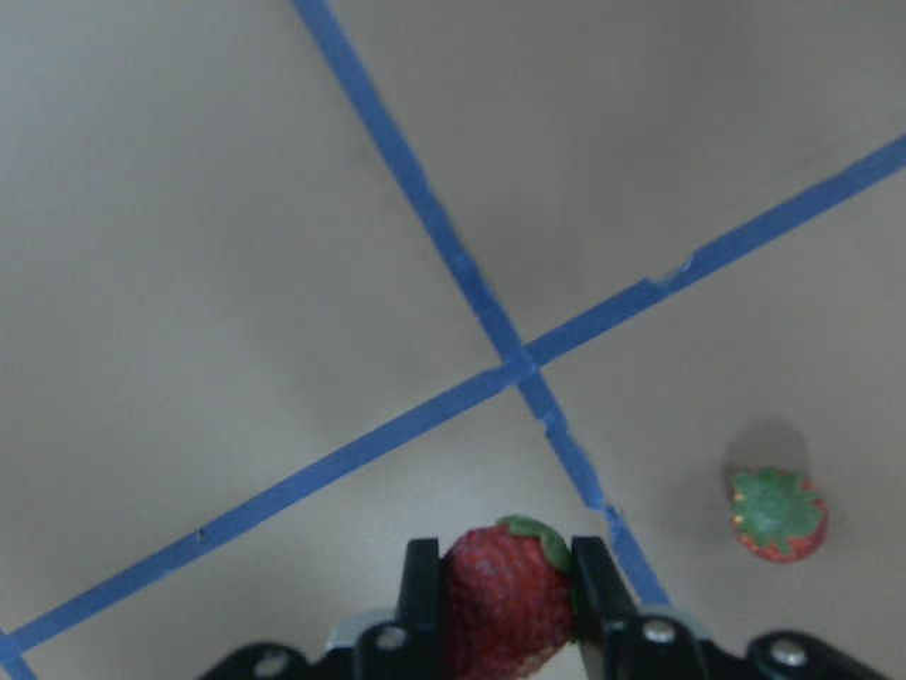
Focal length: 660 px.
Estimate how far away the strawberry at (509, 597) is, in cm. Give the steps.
Real span ≈ 2.7 cm
Edge pixels: (443, 599), (570, 596)
Apparent span = √((570 − 443)² + (599 − 596)²) = 127 px
Depth = focal length × real span / apparent span = 660 × 2.7 / 127 = 14.0 cm
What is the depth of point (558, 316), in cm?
22.9
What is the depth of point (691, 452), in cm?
23.7
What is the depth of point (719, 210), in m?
0.22
